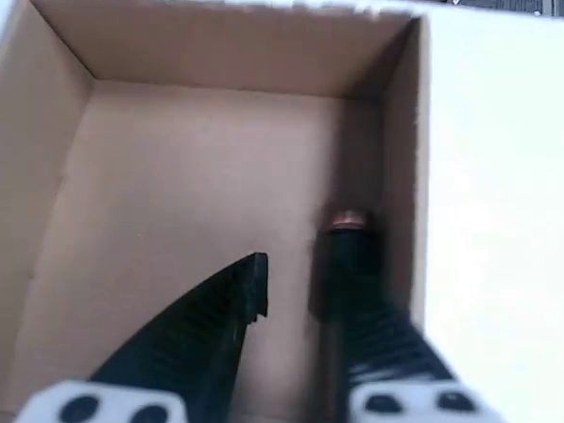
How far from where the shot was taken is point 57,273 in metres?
0.188

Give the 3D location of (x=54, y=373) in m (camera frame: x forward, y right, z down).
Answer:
(0.173, -0.089, 0.064)

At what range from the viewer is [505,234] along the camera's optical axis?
0.599 ft

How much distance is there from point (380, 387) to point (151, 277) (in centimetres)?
12.8

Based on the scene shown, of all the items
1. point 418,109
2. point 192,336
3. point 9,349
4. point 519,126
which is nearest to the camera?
point 192,336

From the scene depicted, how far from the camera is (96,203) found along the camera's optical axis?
0.198 m

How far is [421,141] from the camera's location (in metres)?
0.146

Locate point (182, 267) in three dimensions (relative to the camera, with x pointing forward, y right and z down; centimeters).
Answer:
(18.5, -4.2, 2.4)

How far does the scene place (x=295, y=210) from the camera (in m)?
0.190

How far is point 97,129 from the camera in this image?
21.0cm

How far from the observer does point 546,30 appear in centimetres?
21.6

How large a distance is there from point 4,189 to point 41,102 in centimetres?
3.8

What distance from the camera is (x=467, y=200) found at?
0.189 meters

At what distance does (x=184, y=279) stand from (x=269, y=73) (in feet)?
0.327

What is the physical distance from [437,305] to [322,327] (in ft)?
0.158

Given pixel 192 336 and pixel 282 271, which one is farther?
pixel 282 271

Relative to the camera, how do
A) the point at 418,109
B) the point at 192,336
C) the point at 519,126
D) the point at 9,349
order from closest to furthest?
the point at 192,336 < the point at 418,109 < the point at 9,349 < the point at 519,126

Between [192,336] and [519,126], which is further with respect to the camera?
[519,126]

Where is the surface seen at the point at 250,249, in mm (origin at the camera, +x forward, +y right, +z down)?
(186, -14, 16)

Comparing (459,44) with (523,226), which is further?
(459,44)

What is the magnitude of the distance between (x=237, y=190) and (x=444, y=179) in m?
0.094

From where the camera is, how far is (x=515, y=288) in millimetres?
175

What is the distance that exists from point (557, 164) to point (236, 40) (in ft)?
0.502
